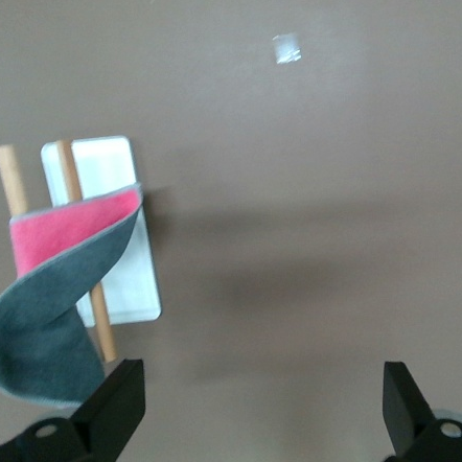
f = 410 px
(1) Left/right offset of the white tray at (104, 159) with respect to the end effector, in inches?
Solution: 8.7 inches left to line up with the white tray at (104, 159).
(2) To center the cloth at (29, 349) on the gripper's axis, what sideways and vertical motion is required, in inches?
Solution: To center the cloth at (29, 349) on the tool axis, the gripper moves 9.2 inches left and 3.2 inches down.
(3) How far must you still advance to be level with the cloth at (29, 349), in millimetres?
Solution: 203 millimetres forward.
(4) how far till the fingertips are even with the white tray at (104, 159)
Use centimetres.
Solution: 33.8 centimetres more.
